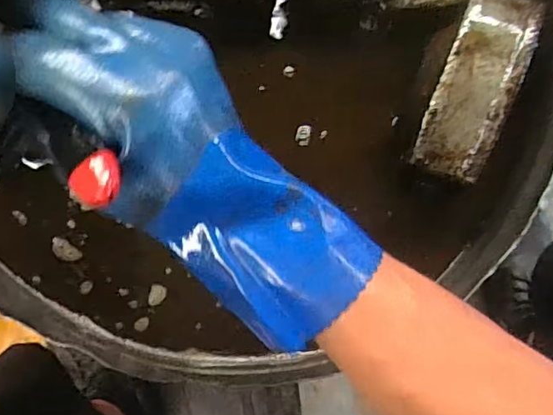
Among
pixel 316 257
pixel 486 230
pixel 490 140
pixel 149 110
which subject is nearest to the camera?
pixel 149 110

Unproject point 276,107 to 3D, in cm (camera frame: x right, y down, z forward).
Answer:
(0.0, -9.1, 49.4)

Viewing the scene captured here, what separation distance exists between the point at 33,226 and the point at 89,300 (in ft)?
0.279

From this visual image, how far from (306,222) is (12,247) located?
33.2 centimetres

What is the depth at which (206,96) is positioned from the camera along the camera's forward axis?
272 millimetres

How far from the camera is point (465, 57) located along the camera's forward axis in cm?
42.6

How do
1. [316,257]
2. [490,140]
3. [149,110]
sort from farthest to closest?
[490,140] > [316,257] > [149,110]

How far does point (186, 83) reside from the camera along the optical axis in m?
0.259

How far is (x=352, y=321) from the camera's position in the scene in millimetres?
271

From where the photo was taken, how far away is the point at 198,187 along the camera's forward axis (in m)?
0.264

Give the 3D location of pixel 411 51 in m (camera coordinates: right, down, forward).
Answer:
(0.119, -0.136, 0.476)

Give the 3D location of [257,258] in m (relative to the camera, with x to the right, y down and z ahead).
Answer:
(-0.010, 0.027, 0.275)

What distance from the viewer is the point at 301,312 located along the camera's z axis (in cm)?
27.9

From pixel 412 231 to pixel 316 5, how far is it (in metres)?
0.233

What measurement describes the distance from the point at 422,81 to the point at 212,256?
0.285 metres

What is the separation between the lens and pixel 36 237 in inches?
19.10

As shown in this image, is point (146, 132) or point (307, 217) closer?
point (146, 132)

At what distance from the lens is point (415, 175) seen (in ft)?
1.607

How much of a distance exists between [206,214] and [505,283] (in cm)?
60.6

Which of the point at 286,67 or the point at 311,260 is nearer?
the point at 311,260

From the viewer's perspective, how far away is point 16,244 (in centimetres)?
48.5

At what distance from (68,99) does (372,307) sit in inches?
6.98

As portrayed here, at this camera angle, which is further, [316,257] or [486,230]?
[486,230]
